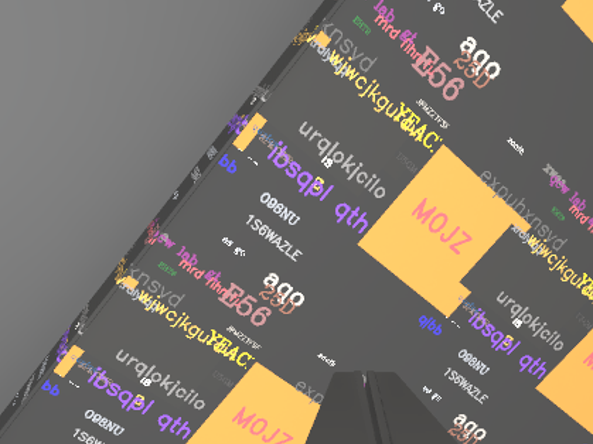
how much left or right till im lined up with pixel (45, 314)
Use centimeters.
7.2 cm left
How far off is the book from the hand's fingertips, in centimeters?
6.3 cm
Report the distance pixel (45, 314) lies ahead of the fingertips along the gripper's heading. Use centimeters.
6.0 cm
